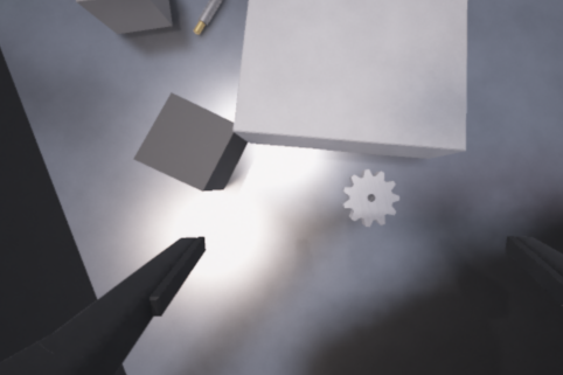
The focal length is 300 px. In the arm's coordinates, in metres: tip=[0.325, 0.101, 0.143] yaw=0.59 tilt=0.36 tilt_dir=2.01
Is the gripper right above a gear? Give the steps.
Gear: pixel (377, 198)
Where the gripper would land: (326, 207)
Error right in the picture ~ 0.041 m
Error up in the picture ~ 0.009 m
Picture right, in the arm's axes = (cos(yaw), sin(yaw)) = (cos(0.59), sin(0.59)) = (0.831, 0.556)
Picture up, in the arm's axes = (-sin(yaw), cos(yaw)) = (-0.556, 0.831)
Move = error right * picture right + error up * picture up = 0.041 * (0.831, 0.556) + 0.009 * (-0.556, 0.831) = (0.029, 0.030) m
New position = tip + move = (0.325, 0.101) + (0.029, 0.030) = (0.354, 0.131) m
Length of the move = sqrt(0.029**2 + 0.030**2) = 0.042 m
Lined up (within 0.02 m)? 0.042 >= 0.02, so no
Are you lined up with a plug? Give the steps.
Plug: pixel (209, 9)
Where the gripper would land: (326, 207)
Error right in the picture ~ -0.101 m
Error up in the picture ~ 0.169 m
Picture right, in the arm's axes = (cos(yaw), sin(yaw)) = (cos(0.59), sin(0.59)) = (0.831, 0.556)
Picture up, in the arm's axes = (-sin(yaw), cos(yaw)) = (-0.556, 0.831)
Move = error right * picture right + error up * picture up = -0.101 * (0.831, 0.556) + 0.169 * (-0.556, 0.831) = (-0.178, 0.084) m
New position = tip + move = (0.325, 0.101) + (-0.178, 0.084) = (0.147, 0.185) m
Length of the move = sqrt((-0.178)**2 + 0.084**2) = 0.197 m
Lined up (within 0.02 m)? 0.197 >= 0.02, so no
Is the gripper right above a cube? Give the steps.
Cube: pixel (192, 145)
Where the gripper would land: (326, 207)
Error right in the picture ~ -0.093 m
Error up in the picture ~ 0.045 m
Picture right, in the arm's axes = (cos(yaw), sin(yaw)) = (cos(0.59), sin(0.59)) = (0.831, 0.556)
Picture up, in the arm's axes = (-sin(yaw), cos(yaw)) = (-0.556, 0.831)
Move = error right * picture right + error up * picture up = -0.093 * (0.831, 0.556) + 0.045 * (-0.556, 0.831) = (-0.102, -0.014) m
New position = tip + move = (0.325, 0.101) + (-0.102, -0.014) = (0.223, 0.087) m
Length of the move = sqrt((-0.102)**2 + (-0.014)**2) = 0.103 m
Lined up (within 0.02 m)? 0.103 >= 0.02, so no
